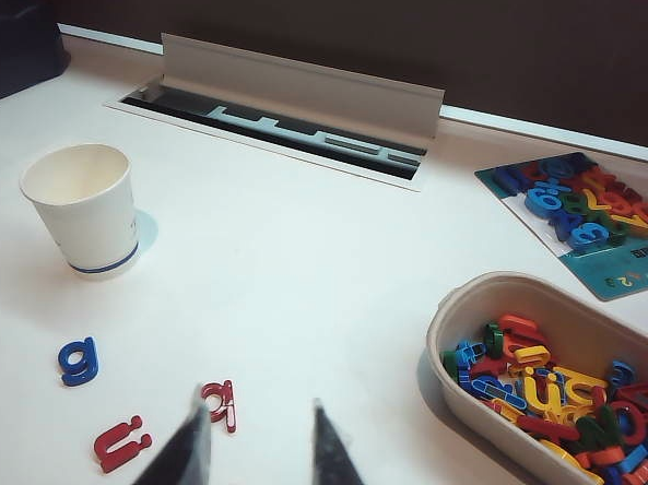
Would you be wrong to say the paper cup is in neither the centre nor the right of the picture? no
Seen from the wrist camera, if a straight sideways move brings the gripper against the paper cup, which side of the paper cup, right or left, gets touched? right
